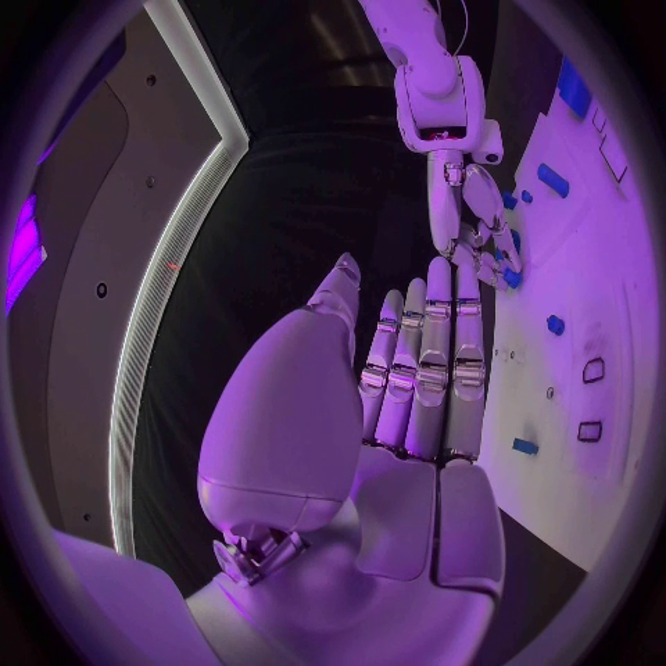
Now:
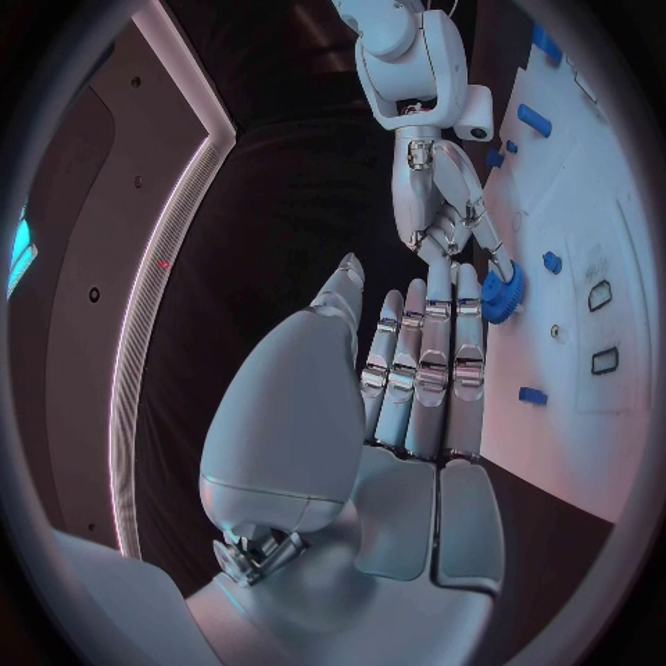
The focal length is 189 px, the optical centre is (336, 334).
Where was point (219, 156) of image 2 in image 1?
[232, 161]
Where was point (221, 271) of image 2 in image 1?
[229, 278]
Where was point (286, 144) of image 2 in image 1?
[298, 156]
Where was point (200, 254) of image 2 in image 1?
[209, 259]
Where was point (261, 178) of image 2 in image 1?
[272, 188]
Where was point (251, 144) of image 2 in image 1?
[263, 153]
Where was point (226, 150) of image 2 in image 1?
[239, 156]
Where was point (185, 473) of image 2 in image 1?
[184, 474]
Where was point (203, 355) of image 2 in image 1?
[208, 361]
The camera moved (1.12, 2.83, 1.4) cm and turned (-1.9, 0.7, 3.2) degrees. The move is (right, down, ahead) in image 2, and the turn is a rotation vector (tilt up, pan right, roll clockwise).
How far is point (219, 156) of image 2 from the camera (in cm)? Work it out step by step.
Match in image 1: (232, 161)
Lens distortion: too large to triangulate
Depth ≈ 102.8 cm
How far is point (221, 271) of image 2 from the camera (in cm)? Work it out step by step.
Match in image 1: (229, 278)
Lens distortion: too large to triangulate
Depth ≈ 80.1 cm
